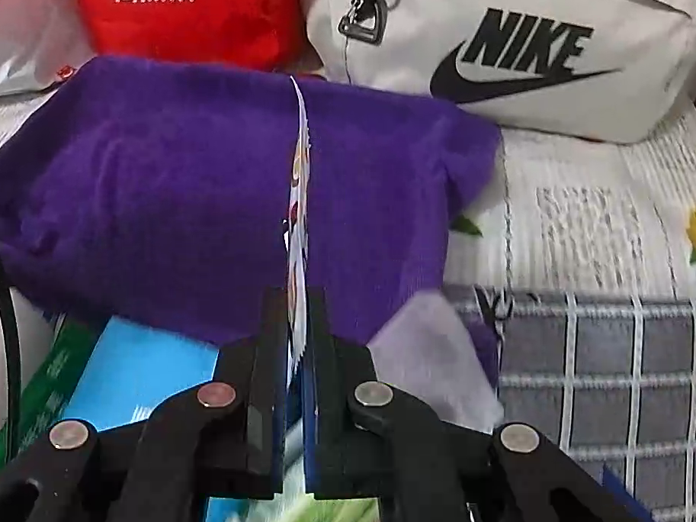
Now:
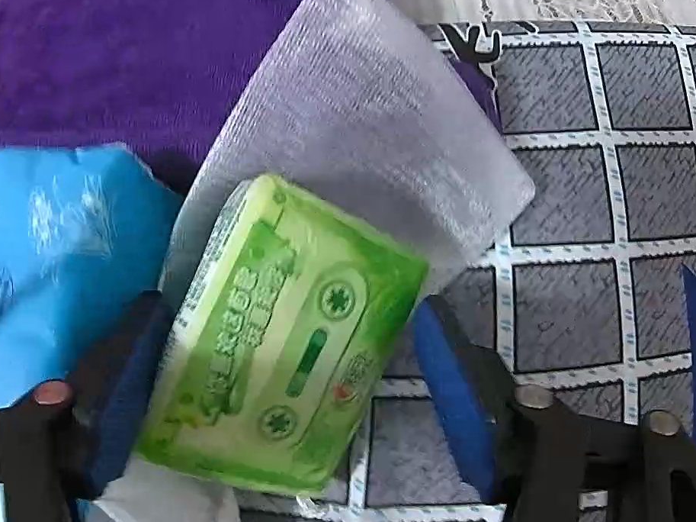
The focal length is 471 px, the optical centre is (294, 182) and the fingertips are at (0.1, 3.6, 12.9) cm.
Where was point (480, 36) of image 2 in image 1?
[500, 302]
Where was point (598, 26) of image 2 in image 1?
[582, 298]
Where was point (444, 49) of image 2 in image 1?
[474, 310]
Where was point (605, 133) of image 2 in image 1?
[568, 378]
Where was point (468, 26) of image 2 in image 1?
[494, 293]
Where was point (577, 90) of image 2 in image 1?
[556, 347]
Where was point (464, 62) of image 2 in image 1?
[486, 323]
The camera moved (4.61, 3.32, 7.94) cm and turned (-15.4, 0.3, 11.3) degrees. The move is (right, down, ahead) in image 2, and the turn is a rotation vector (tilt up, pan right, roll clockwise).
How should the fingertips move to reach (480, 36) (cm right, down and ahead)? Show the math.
In image 1: (500, 302)
Lens distortion: too large to triangulate
Depth by eye ≈ 16.1 cm
Right of the camera ≈ 7.0 cm
Down from the camera ≈ -5.5 cm
Offset = (right, down, depth) - fingertips = (7.0, -5.5, 16.1) - (0.1, 3.6, 12.9) = (6.9, -9.1, 3.2) cm
Would the fingertips close on that exact spot? no
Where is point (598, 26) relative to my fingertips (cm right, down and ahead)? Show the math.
In image 1: (582, 298)
Lens distortion: too large to triangulate
Depth by eye ≈ 14.7 cm
Right of the camera ≈ 11.7 cm
Down from the camera ≈ -6.0 cm
Offset = (right, down, depth) - fingertips = (11.7, -6.0, 14.7) - (0.1, 3.6, 12.9) = (11.6, -9.6, 1.8) cm
Would the fingertips close on that exact spot? no
